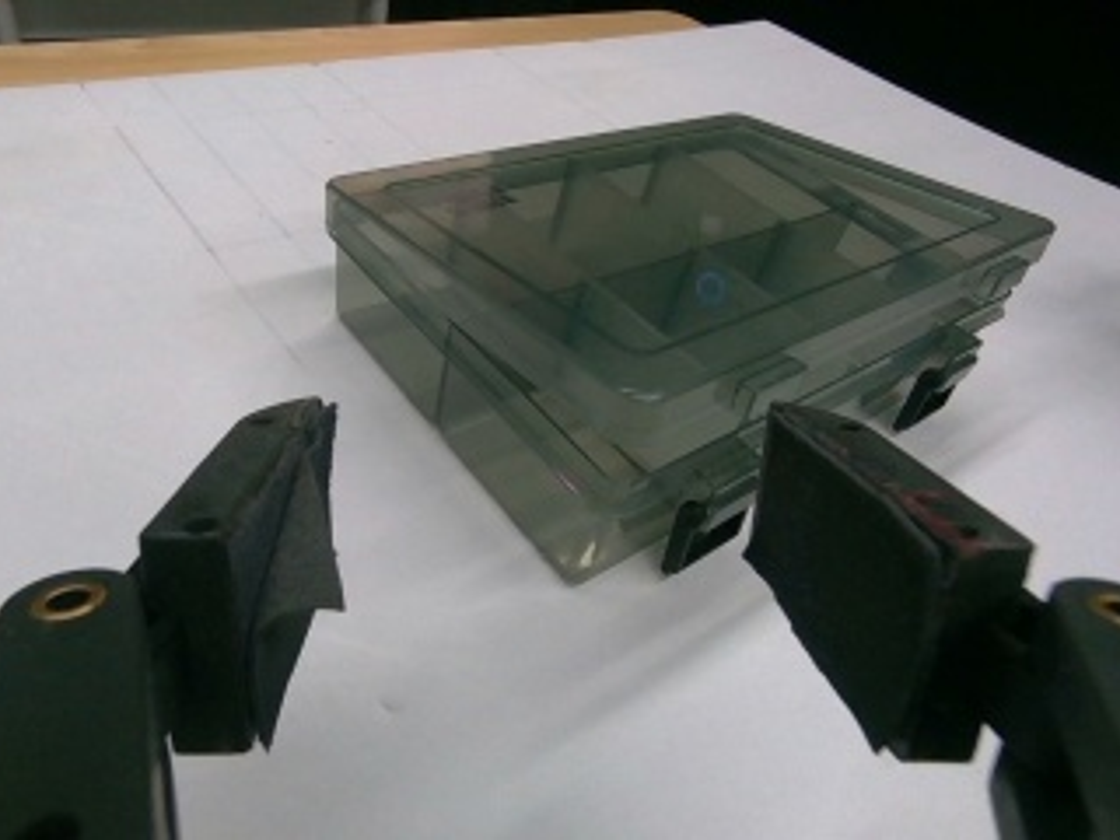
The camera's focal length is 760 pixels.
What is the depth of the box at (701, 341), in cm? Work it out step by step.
True span ≈ 19.8 cm
Edges: (403, 388), (1005, 294)
Span in the image = √((1005 - 403)² + (388 - 294)²) = 609 px
Distance from the camera = focal length × true span / span in the image = 760 × 19.8 / 609 = 24.7 cm
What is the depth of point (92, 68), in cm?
39.9
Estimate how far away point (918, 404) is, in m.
0.250
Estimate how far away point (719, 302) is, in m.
0.243
